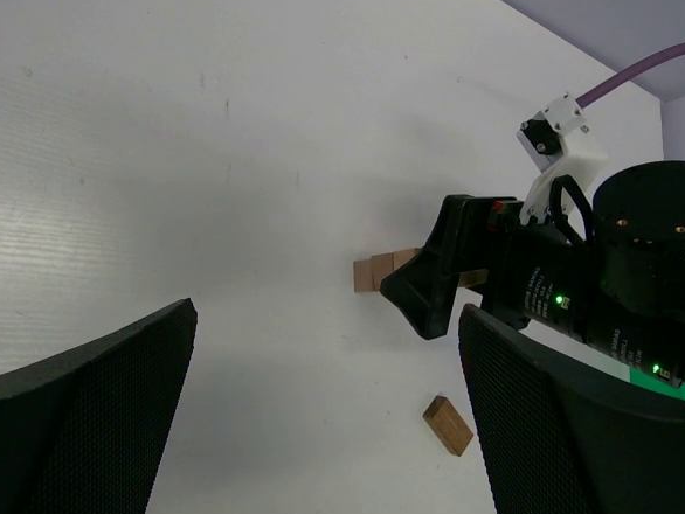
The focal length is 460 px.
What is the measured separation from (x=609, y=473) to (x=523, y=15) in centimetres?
71.4

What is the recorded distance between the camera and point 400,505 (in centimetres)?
44.7

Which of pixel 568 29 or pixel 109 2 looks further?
pixel 568 29

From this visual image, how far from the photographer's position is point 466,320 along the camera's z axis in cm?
13.7

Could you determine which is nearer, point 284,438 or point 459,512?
point 284,438

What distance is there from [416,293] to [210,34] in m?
0.282

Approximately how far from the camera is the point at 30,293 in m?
0.307

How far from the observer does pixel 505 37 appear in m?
0.608

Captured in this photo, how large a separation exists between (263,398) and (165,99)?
25.9 centimetres

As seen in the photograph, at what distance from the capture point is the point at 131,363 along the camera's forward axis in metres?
0.106

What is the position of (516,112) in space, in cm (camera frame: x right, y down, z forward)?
(23.1, -19.2, 60.4)

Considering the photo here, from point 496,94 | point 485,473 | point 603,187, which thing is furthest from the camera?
point 496,94

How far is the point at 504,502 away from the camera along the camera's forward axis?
0.346 feet

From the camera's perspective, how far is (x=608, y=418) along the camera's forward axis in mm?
63

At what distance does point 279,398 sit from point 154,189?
20.1 centimetres

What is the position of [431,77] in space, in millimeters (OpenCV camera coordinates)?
(103, -208, 527)

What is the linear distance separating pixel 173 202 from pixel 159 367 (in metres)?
0.265

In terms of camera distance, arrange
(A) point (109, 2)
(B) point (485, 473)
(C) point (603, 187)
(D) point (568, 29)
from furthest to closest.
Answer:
(D) point (568, 29) > (B) point (485, 473) > (A) point (109, 2) > (C) point (603, 187)

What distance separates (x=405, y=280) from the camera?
350mm

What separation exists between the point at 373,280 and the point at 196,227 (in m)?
0.160

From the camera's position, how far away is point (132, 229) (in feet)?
1.128

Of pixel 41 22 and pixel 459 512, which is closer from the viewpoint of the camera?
pixel 41 22

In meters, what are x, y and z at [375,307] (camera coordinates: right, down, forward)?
(0.033, 0.050, 0.454)
